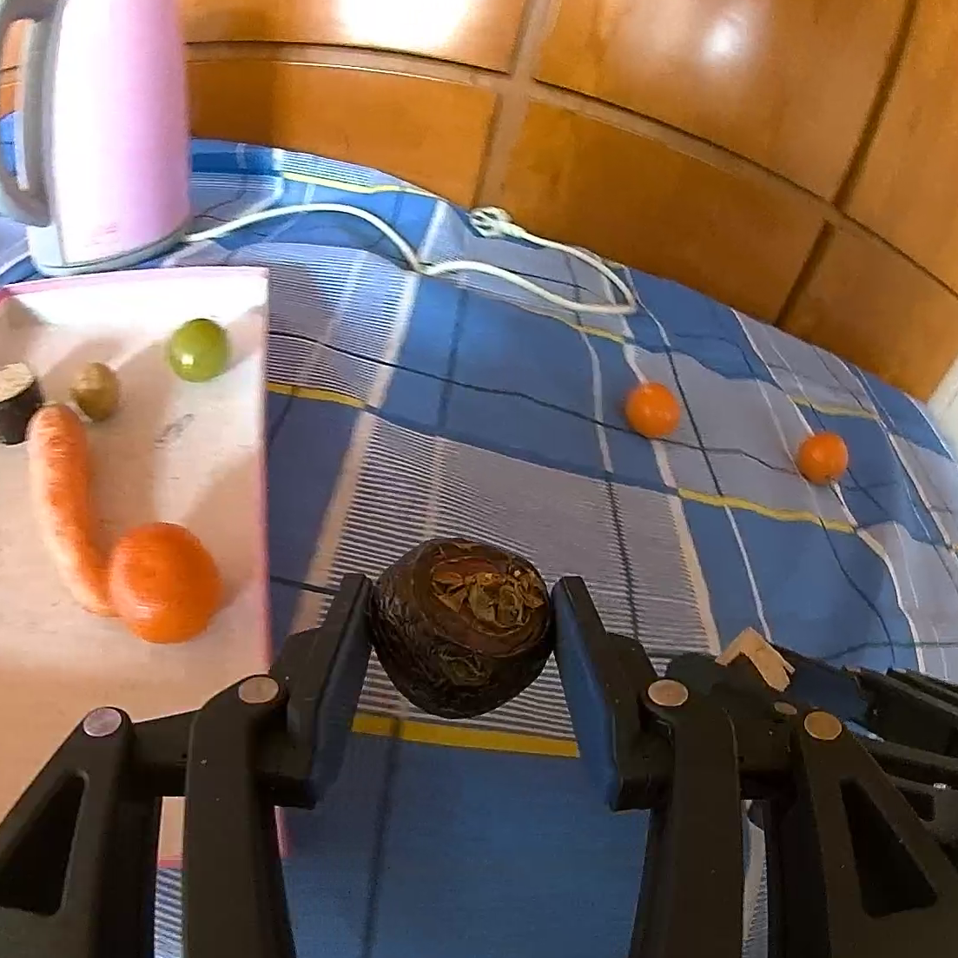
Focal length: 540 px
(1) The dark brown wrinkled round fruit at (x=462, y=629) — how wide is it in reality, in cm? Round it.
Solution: 4 cm
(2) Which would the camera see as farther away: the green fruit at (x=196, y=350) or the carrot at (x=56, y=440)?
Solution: the green fruit
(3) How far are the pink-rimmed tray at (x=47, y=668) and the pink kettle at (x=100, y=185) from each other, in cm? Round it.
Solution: 30 cm
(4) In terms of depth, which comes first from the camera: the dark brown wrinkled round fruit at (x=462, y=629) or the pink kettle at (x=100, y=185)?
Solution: the dark brown wrinkled round fruit
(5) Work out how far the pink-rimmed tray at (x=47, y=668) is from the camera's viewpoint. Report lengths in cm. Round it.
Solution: 13 cm
